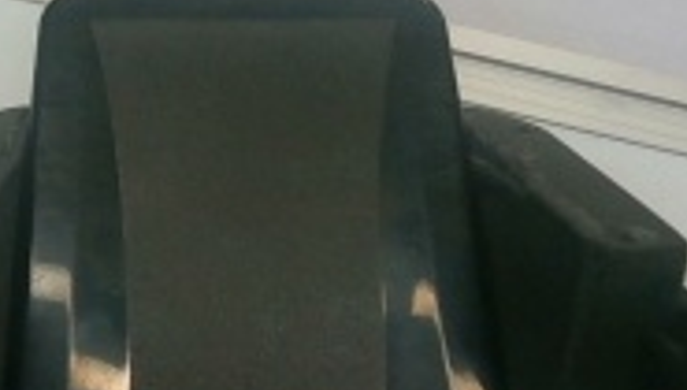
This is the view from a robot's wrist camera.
From where the picture was taken, the black eraser @ <239, 217> is about 78 millimeters away.
From the lens, the spot at <373, 87> is about 86 millimeters away.
From the lens, the spot at <499, 46> is about 170 millimeters away.
The camera is separated from the spot at <102, 339> by 71 millimeters.
Between the spot at <536, 16> and the spot at <350, 91>, the object deeper in the scene is the spot at <536, 16>.
The depth of the spot at <622, 161> is 167 millimeters.
The direct distance between the spot at <64, 273> and the black eraser @ <239, 217> works out to 18 millimeters.
The spot at <499, 46> lies at a distance from the spot at <536, 16> of about 28 millimeters.
